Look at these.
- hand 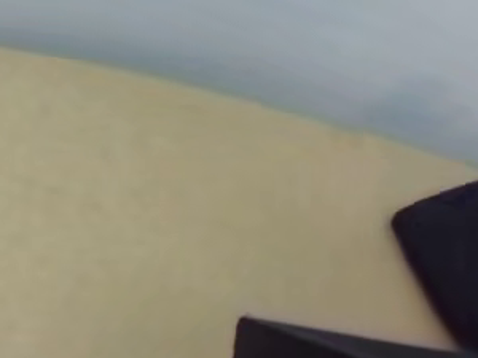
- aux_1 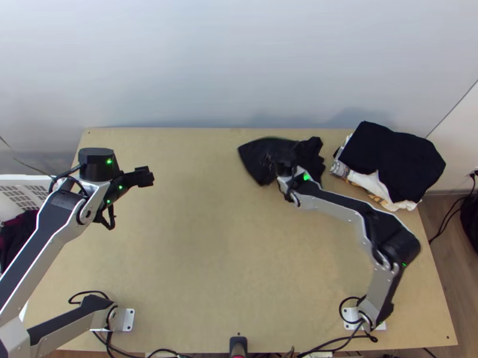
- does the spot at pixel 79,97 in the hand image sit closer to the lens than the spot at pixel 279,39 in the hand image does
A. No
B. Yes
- B
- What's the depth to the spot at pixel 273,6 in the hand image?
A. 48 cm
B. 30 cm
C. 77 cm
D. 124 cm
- A
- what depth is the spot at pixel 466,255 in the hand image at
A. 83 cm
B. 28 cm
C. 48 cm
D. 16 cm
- C
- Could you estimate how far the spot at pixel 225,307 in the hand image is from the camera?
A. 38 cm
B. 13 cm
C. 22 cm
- A
